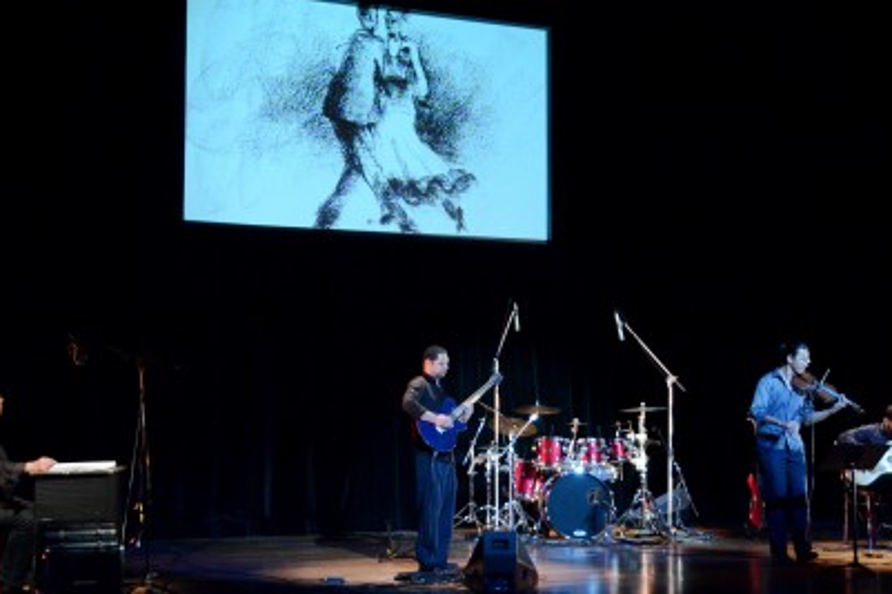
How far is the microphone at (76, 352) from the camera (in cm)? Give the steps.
Edges: (72, 334), (79, 366)
Real span parallel to the image plane: about 19.3 cm
Apparent span = sqrt((79 - 72)^2 + (366 - 334)^2) = 33 px
Focal length: about 1300 px
Distance = focal length * real span / apparent span = 1300 * 19.3 / 33 = 760.3 cm
